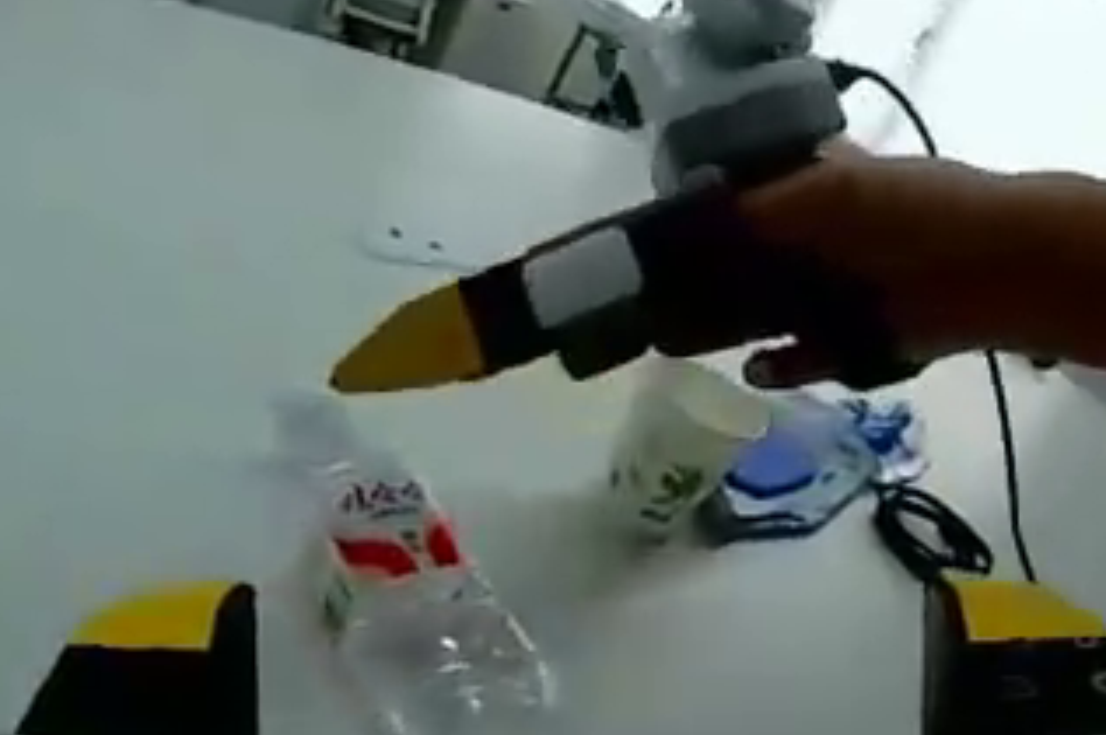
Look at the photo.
> What's the grasp width for the white paper cup, in meters? Just the number.
0.058
> what is distance of the white paper cup to the camera
Use meters. Just the number.
0.344
> length the white paper cup please
Use meters. Just the number.
0.093
